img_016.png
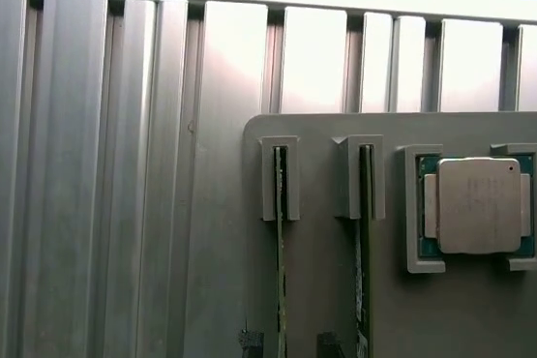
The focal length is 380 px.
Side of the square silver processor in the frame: right.
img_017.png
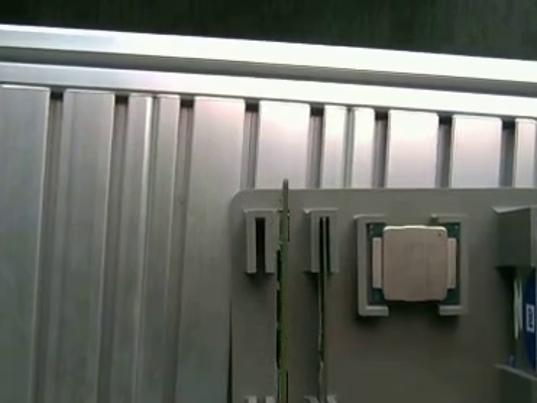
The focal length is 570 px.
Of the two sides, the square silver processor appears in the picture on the right.
